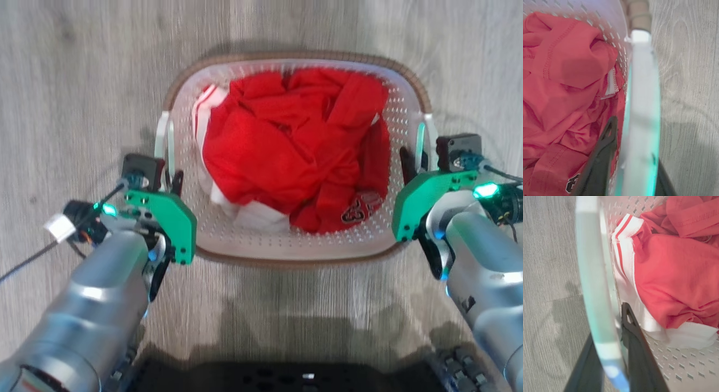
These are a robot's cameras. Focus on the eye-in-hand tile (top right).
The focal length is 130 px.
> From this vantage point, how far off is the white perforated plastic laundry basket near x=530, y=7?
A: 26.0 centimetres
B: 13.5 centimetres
B
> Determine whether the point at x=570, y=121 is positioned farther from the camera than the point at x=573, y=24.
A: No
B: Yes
B
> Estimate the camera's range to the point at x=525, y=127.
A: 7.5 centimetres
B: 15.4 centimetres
B
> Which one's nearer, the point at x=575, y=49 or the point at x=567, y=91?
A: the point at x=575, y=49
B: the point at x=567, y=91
A
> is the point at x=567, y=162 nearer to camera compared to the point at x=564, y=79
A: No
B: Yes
A
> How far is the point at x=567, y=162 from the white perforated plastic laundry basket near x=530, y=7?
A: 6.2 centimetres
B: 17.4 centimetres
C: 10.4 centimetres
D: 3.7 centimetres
B
